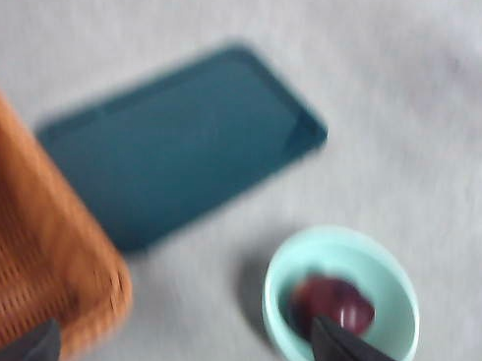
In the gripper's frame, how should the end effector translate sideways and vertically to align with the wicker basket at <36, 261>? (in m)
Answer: left 0.12, down 0.08
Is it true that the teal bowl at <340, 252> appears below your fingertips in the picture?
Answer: no
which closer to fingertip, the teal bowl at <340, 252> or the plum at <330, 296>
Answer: plum
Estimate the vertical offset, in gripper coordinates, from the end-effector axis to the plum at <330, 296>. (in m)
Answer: down 0.10
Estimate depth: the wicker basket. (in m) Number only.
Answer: 0.36
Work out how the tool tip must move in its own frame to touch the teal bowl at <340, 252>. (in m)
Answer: right 0.13, down 0.08, forward 0.24
